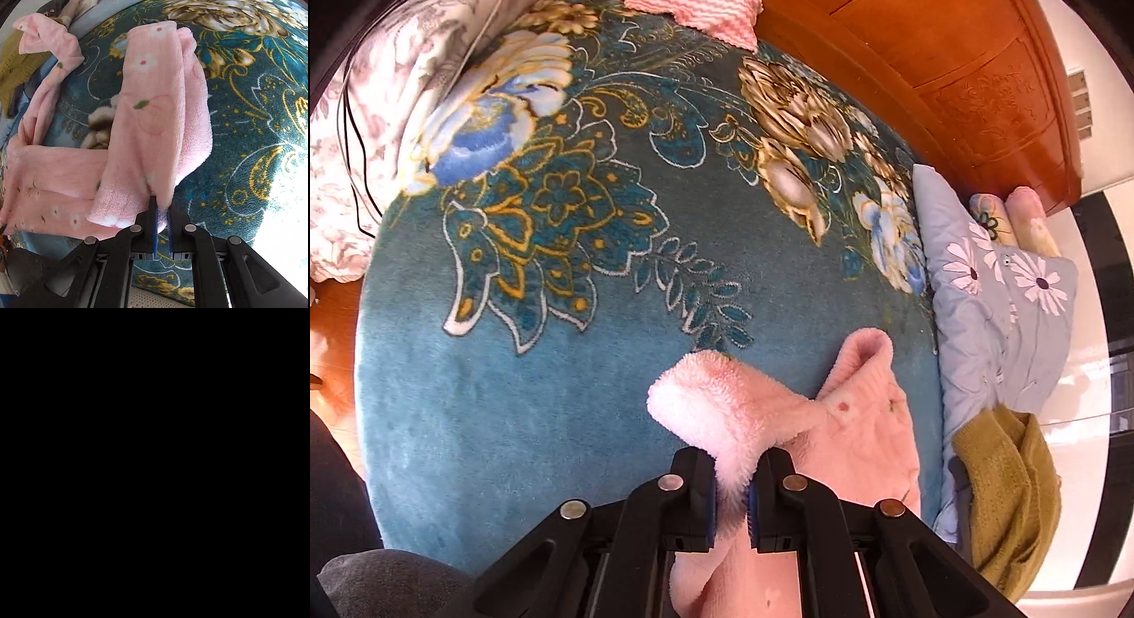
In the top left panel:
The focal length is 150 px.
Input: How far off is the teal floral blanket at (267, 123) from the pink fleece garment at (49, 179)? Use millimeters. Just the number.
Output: 310
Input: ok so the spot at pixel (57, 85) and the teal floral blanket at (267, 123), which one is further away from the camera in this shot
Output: spot at pixel (57, 85)
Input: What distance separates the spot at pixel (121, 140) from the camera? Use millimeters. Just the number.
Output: 150
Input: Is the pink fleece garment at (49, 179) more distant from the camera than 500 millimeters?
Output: No.
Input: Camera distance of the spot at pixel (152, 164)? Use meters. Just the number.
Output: 0.132
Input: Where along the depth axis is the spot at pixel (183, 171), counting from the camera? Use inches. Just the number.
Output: 5.3
